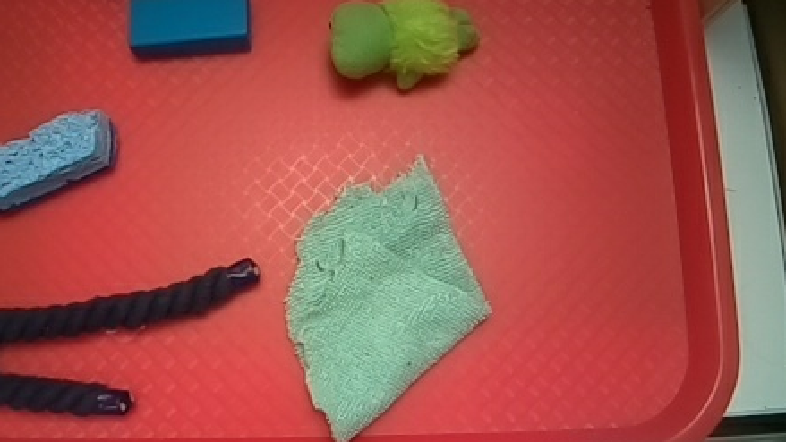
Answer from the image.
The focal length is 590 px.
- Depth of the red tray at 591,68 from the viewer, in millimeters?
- approximately 297 mm
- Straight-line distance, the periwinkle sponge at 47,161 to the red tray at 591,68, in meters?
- approximately 0.278 m
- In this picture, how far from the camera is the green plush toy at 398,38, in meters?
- approximately 0.273 m
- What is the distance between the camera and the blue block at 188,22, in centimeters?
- approximately 29.2 cm
